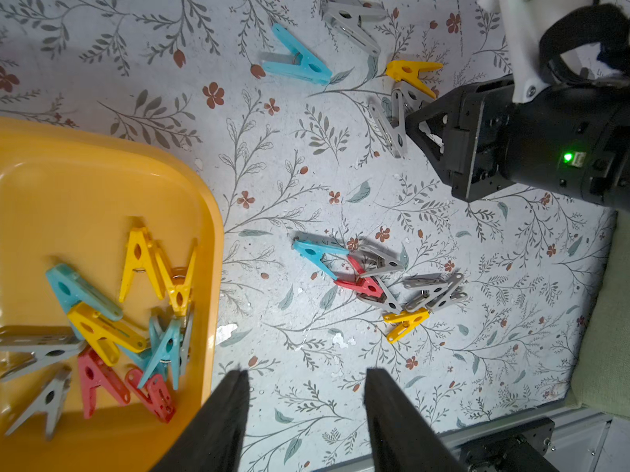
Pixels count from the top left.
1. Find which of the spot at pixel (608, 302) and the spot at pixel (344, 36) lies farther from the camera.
My answer is the spot at pixel (608, 302).
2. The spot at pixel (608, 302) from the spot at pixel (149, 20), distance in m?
That's roughly 0.654m.
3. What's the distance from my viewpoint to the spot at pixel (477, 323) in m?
Looks like 0.363m.
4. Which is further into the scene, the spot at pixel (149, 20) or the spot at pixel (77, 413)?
The spot at pixel (77, 413) lies farther out.
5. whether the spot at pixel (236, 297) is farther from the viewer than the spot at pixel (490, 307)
nope
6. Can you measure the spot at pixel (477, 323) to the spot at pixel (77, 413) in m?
It comes to 0.445m.
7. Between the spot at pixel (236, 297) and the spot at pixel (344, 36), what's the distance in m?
Best guess: 0.240m.
